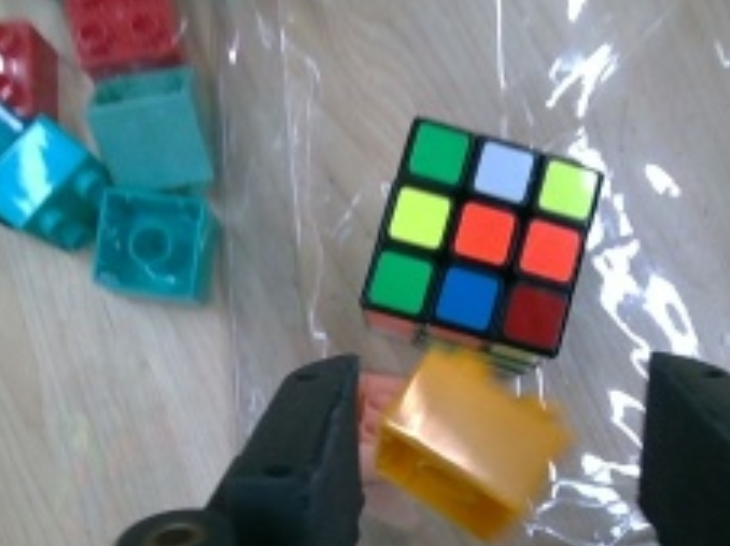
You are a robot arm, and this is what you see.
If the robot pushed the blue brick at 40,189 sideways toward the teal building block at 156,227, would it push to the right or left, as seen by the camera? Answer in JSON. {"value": "right"}
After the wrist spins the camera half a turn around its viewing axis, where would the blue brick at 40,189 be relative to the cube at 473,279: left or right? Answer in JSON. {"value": "right"}
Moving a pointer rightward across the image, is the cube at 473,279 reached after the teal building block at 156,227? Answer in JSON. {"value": "yes"}
